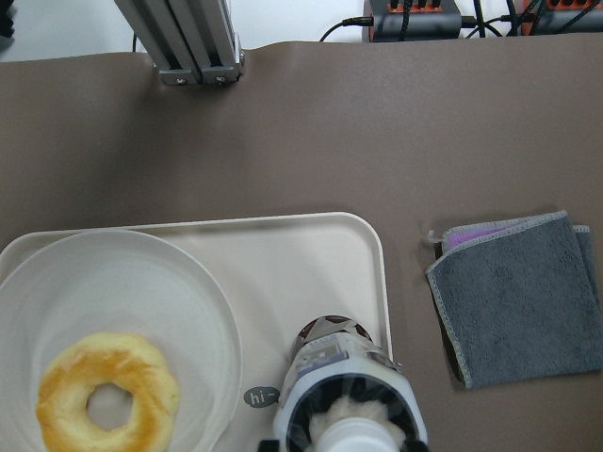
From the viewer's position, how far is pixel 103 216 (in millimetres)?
356

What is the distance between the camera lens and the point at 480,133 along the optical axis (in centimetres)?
37.0

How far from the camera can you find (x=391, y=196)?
0.362 metres

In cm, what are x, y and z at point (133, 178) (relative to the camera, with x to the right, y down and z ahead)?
(-14.0, -3.8, 36.1)

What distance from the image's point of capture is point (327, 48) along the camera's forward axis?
0.377m

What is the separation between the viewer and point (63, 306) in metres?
0.343

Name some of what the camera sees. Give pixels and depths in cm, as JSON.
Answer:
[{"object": "tray", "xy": [283, 264], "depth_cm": 35.3}, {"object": "bottle", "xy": [349, 395], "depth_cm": 19.2}]

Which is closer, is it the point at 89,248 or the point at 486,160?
the point at 89,248

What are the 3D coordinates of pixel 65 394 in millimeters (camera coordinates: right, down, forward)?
(-174, 124, 319)

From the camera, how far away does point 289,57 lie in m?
0.375

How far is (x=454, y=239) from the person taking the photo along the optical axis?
1.134ft

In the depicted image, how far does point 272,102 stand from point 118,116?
0.429 feet

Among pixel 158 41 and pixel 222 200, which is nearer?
pixel 158 41

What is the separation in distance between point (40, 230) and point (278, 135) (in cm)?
21.0

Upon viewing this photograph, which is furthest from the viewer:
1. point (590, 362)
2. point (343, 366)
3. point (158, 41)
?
point (590, 362)

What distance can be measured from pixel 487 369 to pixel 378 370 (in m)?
0.181

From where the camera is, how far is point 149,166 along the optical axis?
36.2 cm

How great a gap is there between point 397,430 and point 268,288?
18.0 centimetres
